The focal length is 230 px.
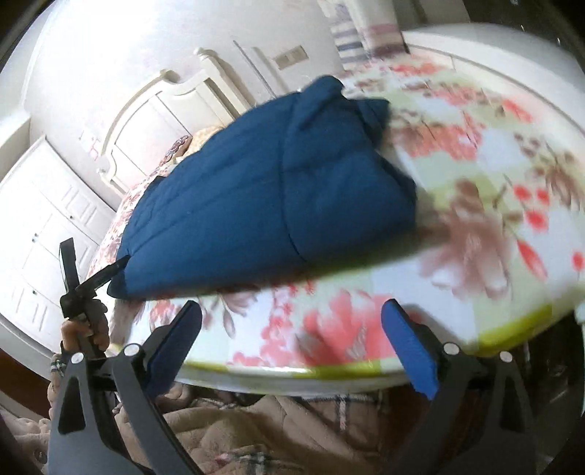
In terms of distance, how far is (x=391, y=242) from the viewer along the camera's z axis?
0.148 meters

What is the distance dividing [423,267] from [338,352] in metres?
0.075

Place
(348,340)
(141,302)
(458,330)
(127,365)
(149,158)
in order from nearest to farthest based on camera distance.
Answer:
(127,365) < (458,330) < (348,340) < (141,302) < (149,158)

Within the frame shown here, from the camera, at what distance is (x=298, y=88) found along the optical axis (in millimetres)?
1080

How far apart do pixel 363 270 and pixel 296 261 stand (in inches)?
1.81

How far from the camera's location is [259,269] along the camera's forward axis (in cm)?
16.4

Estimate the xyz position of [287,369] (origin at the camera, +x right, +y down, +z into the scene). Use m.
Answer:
(-0.003, 0.084, 0.131)

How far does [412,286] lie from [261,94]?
135.6 centimetres

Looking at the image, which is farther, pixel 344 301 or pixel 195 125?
pixel 195 125

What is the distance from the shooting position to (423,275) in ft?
0.402

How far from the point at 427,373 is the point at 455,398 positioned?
0.019m

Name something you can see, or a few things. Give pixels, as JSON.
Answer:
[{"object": "beige blanket", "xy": [274, 431]}]

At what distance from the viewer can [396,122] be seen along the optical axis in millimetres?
230

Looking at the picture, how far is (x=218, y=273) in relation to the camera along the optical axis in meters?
0.176

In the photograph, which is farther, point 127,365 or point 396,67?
point 396,67

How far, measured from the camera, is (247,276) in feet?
0.564

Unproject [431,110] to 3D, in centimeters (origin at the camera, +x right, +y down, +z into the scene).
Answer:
(17.8, -16.7, 21.3)

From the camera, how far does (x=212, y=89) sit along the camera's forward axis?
3.451ft
